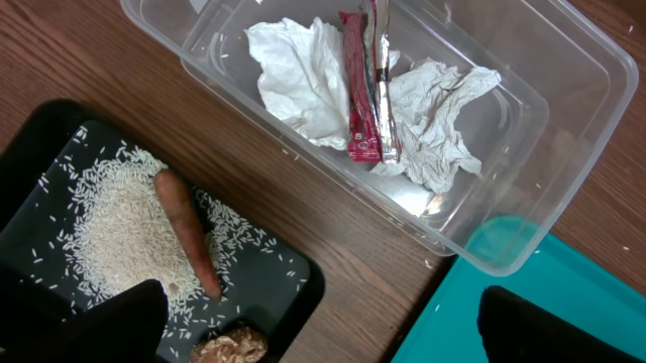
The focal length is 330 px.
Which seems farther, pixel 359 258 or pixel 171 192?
pixel 359 258

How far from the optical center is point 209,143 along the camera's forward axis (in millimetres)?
300

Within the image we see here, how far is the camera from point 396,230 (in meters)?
0.320

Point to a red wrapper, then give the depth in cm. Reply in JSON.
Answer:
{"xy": [360, 101], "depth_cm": 26.2}

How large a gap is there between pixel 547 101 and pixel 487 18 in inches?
4.14

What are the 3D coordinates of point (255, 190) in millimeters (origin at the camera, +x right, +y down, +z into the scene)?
(-64, 7, 306)

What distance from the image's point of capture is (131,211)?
0.290m

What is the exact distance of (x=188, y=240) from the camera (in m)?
0.279

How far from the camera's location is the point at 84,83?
0.289m

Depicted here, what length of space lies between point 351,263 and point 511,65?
0.802 feet

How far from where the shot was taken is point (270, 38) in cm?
28.9

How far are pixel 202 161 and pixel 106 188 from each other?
0.282ft

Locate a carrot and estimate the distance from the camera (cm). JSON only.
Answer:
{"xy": [187, 232], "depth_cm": 27.8}

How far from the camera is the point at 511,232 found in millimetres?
260

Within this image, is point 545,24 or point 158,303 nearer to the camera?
point 158,303

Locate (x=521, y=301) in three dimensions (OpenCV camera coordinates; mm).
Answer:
(49, 30, 81)

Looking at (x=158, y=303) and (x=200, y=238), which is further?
(x=200, y=238)

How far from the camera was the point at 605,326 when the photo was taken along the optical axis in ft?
1.125

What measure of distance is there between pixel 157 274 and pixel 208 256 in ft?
0.167
